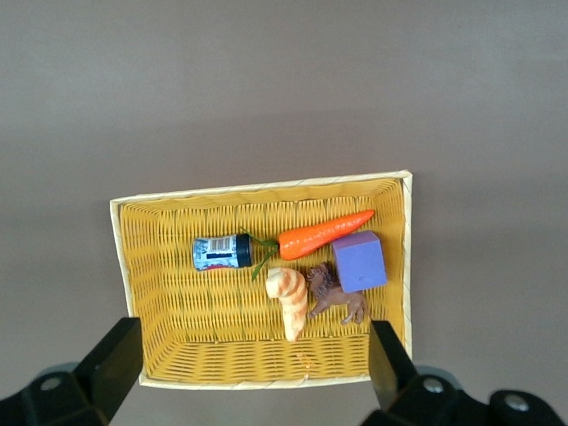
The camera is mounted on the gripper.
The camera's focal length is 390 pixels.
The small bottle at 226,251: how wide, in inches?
The width of the small bottle at 226,251 is 1.6 in.
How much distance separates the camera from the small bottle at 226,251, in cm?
The z-distance from the camera to the small bottle at 226,251 is 52.2 cm.
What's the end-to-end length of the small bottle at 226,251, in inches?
The longest side of the small bottle at 226,251 is approximately 3.1 in.
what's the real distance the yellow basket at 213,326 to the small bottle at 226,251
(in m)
The Euclidean distance from the yellow basket at 213,326 to the small bottle at 226,251 measures 0.146 m.
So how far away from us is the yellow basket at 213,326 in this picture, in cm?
From the viewpoint of this photo, the yellow basket at 213,326 is 58.9 cm away.
